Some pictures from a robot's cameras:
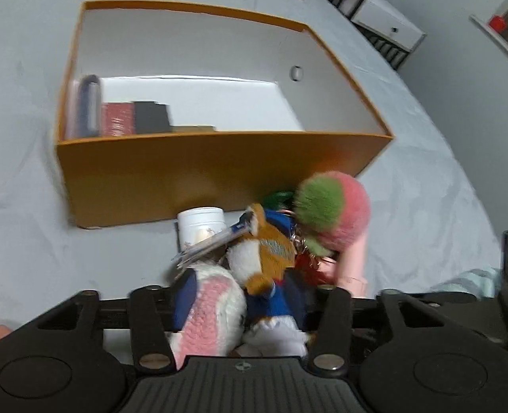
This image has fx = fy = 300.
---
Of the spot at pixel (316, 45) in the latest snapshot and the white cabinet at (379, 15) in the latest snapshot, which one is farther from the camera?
the white cabinet at (379, 15) in the latest snapshot
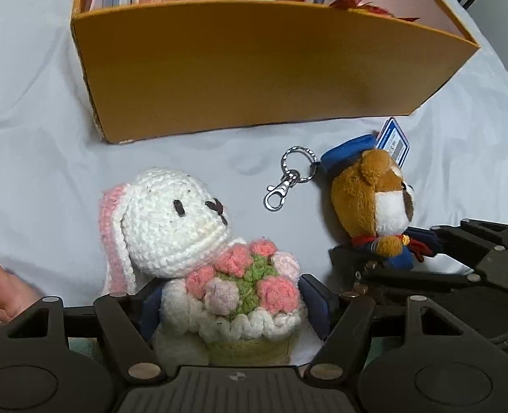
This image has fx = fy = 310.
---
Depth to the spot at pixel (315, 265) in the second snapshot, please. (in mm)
218 millimetres
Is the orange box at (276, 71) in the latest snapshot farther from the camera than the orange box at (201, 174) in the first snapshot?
no
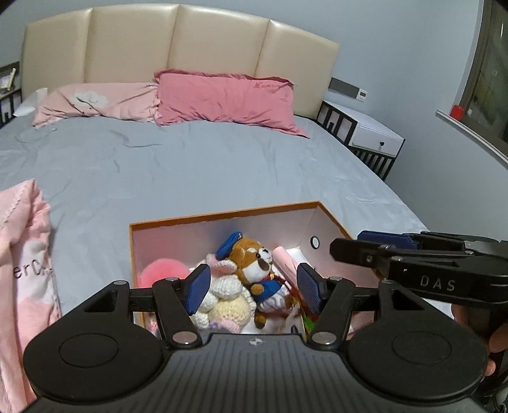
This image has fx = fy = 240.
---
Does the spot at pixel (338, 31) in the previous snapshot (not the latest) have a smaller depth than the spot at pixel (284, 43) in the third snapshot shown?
yes
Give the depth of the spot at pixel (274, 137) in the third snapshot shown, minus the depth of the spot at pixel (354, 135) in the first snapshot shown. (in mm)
709 millimetres
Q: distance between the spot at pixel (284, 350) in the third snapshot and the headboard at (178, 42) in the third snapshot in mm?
1308 millimetres
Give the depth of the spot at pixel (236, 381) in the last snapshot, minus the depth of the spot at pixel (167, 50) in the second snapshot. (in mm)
-97 millimetres
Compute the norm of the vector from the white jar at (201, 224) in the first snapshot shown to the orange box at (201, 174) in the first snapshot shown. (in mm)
51 millimetres
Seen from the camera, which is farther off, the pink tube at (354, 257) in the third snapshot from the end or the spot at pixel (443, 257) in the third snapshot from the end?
the spot at pixel (443, 257) in the third snapshot from the end
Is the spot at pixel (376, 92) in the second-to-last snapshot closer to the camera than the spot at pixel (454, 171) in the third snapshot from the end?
yes
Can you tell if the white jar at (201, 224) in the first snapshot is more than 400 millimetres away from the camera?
no
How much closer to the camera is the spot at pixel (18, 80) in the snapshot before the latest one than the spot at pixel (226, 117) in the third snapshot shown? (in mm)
777 millimetres
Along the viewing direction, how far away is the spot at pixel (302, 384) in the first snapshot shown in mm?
53 millimetres
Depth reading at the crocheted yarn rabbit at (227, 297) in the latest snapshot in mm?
270 millimetres
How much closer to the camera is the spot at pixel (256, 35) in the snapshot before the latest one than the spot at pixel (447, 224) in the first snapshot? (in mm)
325 millimetres
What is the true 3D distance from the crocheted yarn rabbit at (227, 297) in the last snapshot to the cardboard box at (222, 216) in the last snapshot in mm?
109 millimetres
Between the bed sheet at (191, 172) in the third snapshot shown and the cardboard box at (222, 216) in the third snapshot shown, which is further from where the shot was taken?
the bed sheet
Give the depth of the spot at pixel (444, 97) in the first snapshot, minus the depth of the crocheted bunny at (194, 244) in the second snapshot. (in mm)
1117 millimetres
